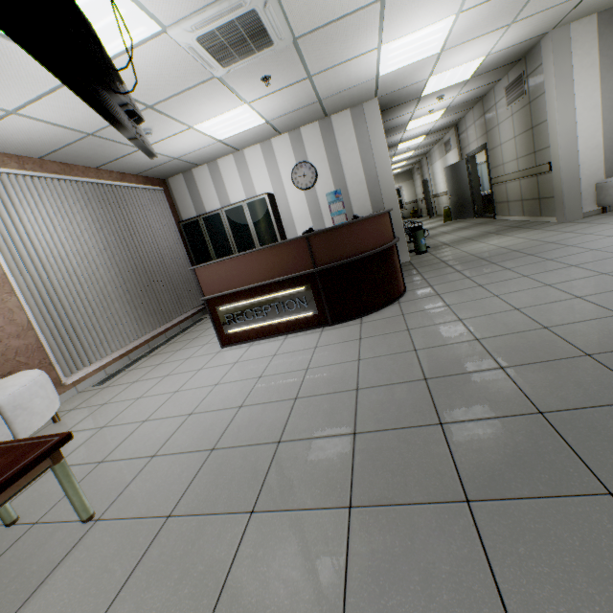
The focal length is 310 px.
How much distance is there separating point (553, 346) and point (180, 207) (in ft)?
24.9

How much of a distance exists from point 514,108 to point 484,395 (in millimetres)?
7965

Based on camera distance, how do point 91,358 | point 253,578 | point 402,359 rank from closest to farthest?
point 253,578 → point 402,359 → point 91,358

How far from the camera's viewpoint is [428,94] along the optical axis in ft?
22.0

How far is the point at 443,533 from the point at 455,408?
79 centimetres

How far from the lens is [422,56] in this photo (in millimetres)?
4820

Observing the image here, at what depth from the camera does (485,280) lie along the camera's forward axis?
400 centimetres

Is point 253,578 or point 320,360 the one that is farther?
point 320,360

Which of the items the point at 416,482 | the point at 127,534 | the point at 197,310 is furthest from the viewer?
the point at 197,310

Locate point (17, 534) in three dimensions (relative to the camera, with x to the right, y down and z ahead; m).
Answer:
(-1.75, 1.38, 1.85)

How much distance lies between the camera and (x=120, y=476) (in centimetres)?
213

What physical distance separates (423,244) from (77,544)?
284 inches

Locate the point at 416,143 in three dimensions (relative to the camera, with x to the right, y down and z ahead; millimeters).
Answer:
(4341, -6465, 12133)

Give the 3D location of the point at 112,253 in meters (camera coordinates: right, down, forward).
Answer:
(-3.33, -0.91, 5.27)

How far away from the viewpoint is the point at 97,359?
458cm

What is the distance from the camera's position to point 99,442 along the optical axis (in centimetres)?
271

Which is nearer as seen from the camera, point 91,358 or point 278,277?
point 278,277

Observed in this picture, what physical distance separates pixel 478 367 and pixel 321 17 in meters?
3.78

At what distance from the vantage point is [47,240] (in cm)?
426

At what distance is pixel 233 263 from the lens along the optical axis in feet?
13.0

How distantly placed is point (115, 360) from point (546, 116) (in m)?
8.99

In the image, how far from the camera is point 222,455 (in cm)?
203

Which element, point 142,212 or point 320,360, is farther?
point 142,212
